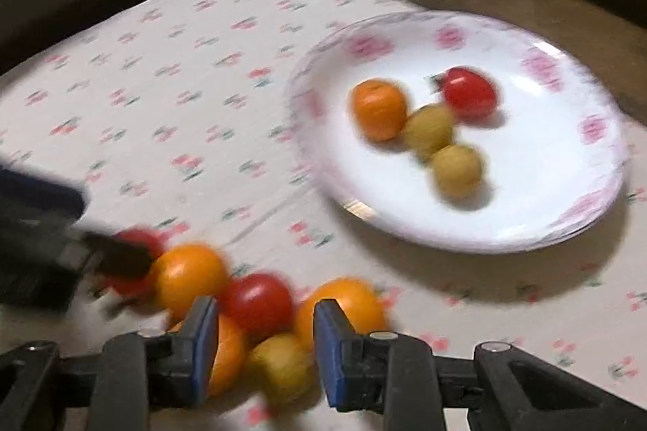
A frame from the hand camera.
Is a leftward move in the image the correct choice for getting from the red tomato at pixel (257, 301) to the orange at pixel (380, 107)?

no

On the horizontal interval spanning the centers of the orange at pixel (380, 107) and the red tomato at pixel (257, 301), which end, left or right, is the orange at pixel (380, 107) at?

right

If you crop this photo from the bottom edge upward, is the orange at pixel (380, 107) the last of the two to be cut away, compared with the red tomato at pixel (257, 301)?

yes

